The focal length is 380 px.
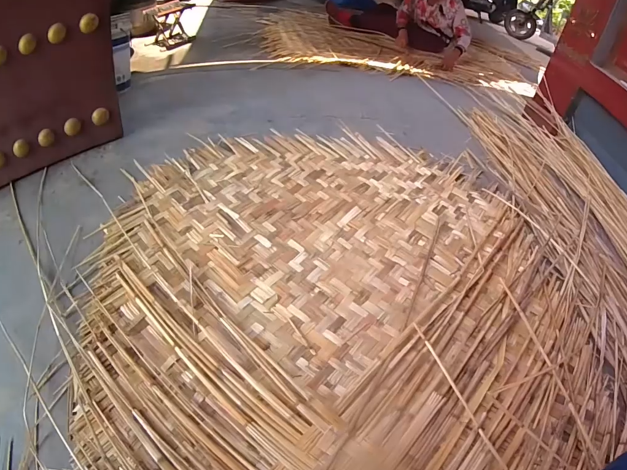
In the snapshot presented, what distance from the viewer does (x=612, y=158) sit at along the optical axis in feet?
4.292

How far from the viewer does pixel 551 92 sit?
1.566 meters

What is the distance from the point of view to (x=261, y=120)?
4.364 ft

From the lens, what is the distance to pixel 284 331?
74.1 cm

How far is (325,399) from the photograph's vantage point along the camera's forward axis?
2.110ft

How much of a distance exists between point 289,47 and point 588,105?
189.2cm

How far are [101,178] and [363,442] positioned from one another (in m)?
1.010

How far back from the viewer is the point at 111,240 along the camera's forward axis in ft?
2.821

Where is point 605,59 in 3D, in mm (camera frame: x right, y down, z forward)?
(1327, -876, 1242)

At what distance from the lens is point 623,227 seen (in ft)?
3.595

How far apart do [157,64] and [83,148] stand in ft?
3.982

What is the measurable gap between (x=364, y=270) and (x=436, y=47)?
2836 mm

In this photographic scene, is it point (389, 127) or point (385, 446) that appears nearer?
point (385, 446)

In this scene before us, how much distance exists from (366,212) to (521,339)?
51.9 centimetres

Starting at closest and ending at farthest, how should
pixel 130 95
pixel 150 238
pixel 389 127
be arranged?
pixel 150 238, pixel 389 127, pixel 130 95

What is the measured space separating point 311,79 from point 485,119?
88.9 cm

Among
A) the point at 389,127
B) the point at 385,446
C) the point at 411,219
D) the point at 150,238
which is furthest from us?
the point at 389,127

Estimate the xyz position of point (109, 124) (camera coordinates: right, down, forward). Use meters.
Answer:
(-0.721, -0.376, 1.131)

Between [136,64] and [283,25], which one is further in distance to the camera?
[283,25]

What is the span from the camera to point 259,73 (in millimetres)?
1876

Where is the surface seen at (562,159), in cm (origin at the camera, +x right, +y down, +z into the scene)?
(111.4, -36.1, 142.3)

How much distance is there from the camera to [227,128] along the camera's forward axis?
49.53 inches
